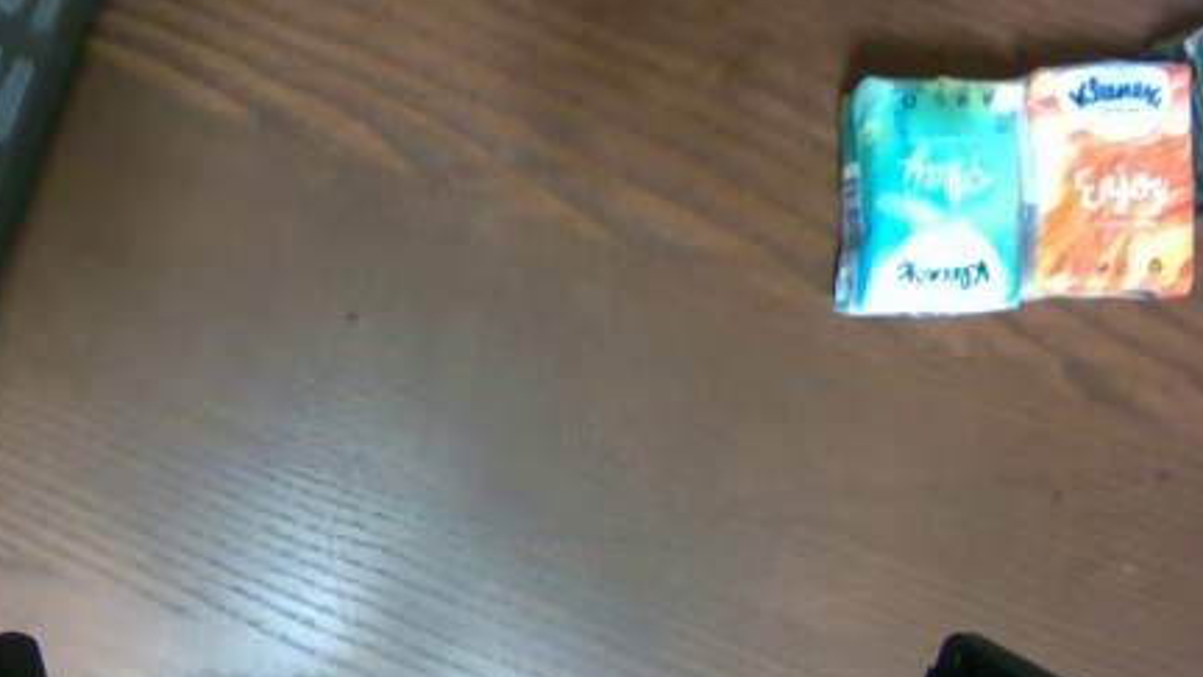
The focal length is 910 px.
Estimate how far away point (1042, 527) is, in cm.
32.3
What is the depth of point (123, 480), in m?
0.334
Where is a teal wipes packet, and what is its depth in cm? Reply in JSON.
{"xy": [937, 215], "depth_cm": 28.3}
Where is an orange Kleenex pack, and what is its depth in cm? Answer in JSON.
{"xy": [1112, 112], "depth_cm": 28.0}
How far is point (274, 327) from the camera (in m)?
0.327
